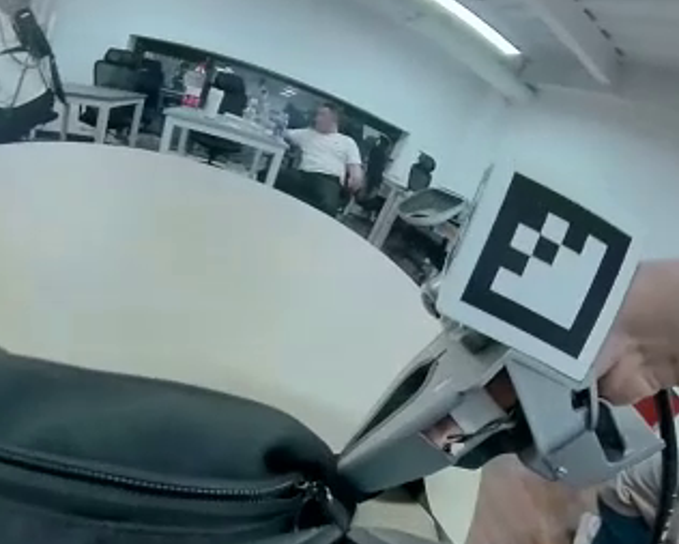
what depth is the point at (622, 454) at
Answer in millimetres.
~139 mm
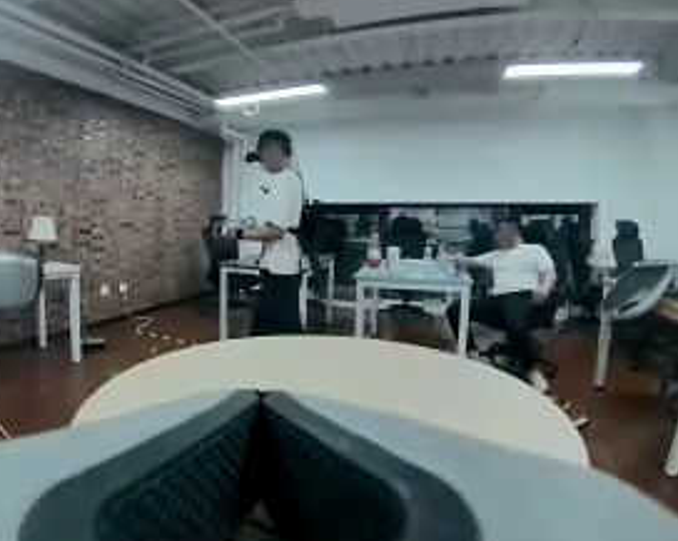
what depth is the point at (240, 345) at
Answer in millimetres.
~1169 mm
